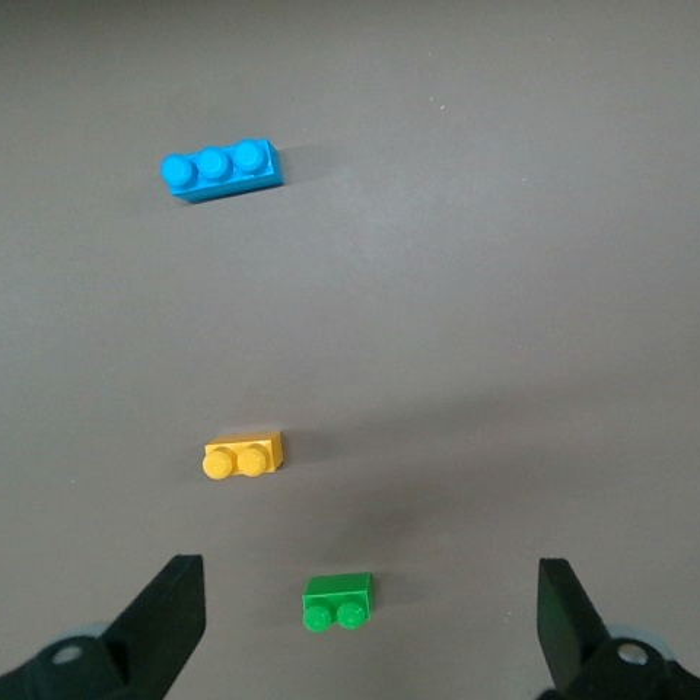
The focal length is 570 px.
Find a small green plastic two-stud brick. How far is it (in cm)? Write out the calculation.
Location: (337, 603)
Opposite edges: (302, 605), (372, 599)
Size in the image = sqrt((372 - 302)^2 + (605 - 599)^2) = 70 px
Real size ≈ 6.5 cm
Depth = focal length * real size / size in the image = 570 * 6.5 / 70 = 52.9 cm
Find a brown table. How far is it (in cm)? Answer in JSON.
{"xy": [595, 292], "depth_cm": 54.2}
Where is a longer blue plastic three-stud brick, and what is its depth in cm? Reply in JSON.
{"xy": [222, 169], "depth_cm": 48.3}
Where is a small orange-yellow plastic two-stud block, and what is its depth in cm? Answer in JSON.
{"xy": [244, 458], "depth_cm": 50.8}
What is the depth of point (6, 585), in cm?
57.2
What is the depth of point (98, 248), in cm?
53.7
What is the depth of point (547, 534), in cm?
56.8
